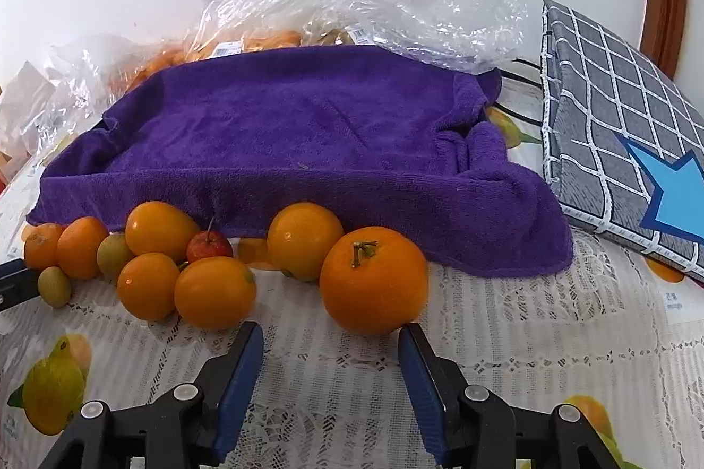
1. Tell me how wide the large stemmed orange at <374, 279> is.
a: 0.7 inches b: 1.6 inches c: 1.1 inches d: 0.5 inches
b
2. Guess how far the purple towel at <303, 140> is from the lens.
a: 8.6 inches b: 37.5 inches c: 4.1 inches d: 18.0 inches
a
3. Which is farther away in this picture, the small red fruit at <209, 248> or the large stemmed orange at <374, 279>?
a: the large stemmed orange b: the small red fruit
b
